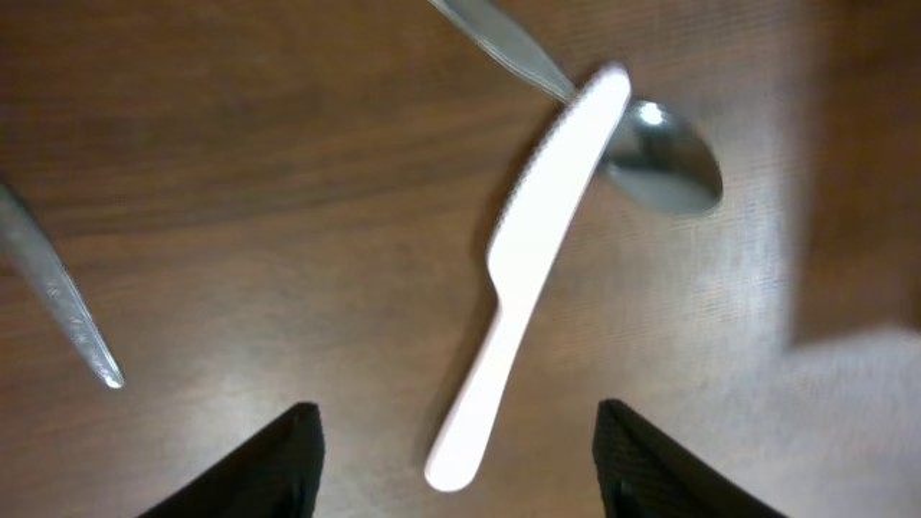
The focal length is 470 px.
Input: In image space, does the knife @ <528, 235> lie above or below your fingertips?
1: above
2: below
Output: 1
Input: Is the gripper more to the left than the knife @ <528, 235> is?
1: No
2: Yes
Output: 2
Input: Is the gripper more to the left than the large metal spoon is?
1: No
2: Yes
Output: 2
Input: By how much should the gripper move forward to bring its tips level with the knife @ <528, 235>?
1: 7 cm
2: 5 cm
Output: 1
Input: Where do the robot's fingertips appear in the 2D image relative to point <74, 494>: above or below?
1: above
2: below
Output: 1
